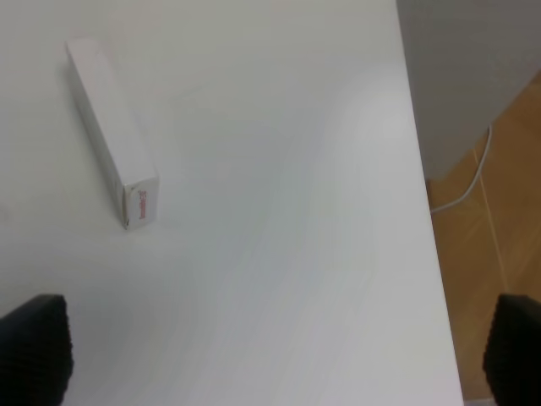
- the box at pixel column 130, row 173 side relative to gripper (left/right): left
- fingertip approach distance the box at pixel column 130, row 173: 10.7 in
